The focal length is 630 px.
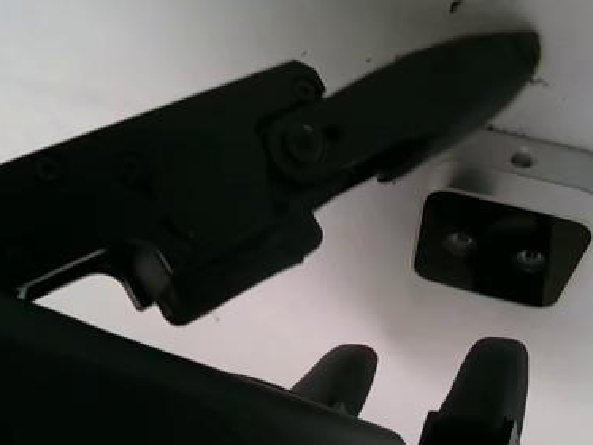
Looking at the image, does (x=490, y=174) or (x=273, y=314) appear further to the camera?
(x=273, y=314)

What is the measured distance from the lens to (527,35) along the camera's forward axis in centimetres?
12.6

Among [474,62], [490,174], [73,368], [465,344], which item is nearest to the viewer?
[73,368]

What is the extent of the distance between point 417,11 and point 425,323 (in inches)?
5.04

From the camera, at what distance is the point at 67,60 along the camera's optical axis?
19.3 cm

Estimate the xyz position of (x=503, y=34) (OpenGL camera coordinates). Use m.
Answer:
(0.041, 0.038, -0.124)

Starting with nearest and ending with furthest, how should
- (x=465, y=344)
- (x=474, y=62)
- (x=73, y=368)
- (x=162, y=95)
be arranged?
(x=73, y=368) < (x=474, y=62) < (x=162, y=95) < (x=465, y=344)

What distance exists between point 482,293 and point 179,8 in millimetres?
107

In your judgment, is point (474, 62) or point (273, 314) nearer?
point (474, 62)

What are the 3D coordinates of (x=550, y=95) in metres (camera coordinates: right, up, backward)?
(0.057, 0.029, -0.138)

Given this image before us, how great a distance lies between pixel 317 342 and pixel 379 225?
0.304ft

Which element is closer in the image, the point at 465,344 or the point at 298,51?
the point at 298,51

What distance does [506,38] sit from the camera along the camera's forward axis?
121 mm

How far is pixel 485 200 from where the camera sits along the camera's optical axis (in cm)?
14.2

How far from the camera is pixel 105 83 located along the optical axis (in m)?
0.193

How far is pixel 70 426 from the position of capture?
0.187ft

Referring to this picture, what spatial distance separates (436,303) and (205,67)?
0.111 m

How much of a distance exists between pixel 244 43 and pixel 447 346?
0.457 ft

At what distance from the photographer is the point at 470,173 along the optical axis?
0.479 ft

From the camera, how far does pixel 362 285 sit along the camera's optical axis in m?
0.226

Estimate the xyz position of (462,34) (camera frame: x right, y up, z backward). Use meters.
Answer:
(0.036, 0.041, -0.136)

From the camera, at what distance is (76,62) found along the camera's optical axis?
0.192m

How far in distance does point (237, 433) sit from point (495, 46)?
84 mm
